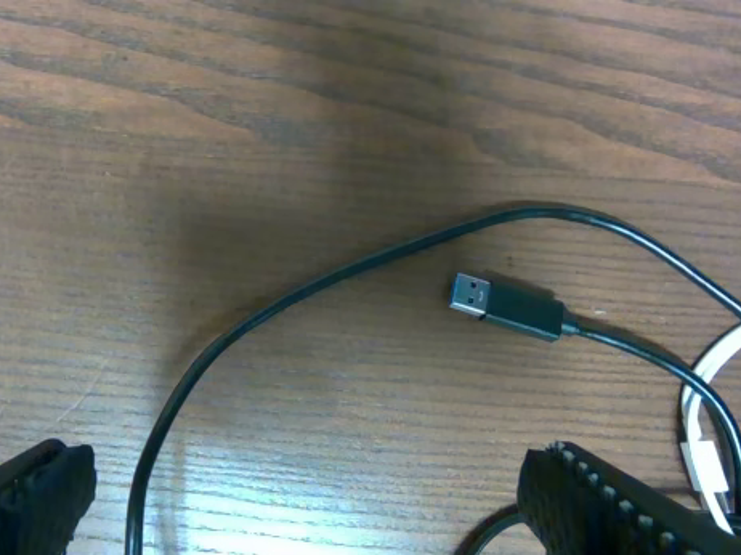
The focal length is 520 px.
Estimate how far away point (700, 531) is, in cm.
6.6
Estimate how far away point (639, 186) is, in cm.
19.5
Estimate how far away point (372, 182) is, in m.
0.19
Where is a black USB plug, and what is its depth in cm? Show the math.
Position in the image: (501, 303)
Edges: (452, 287), (565, 324)
Apparent size = √((565 − 452)² + (324 − 287)²) = 119 px
Actual size ≈ 4.2 cm
Depth = focal length × actual size ÷ apparent size = 520 × 4.2 ÷ 119 = 18.4 cm
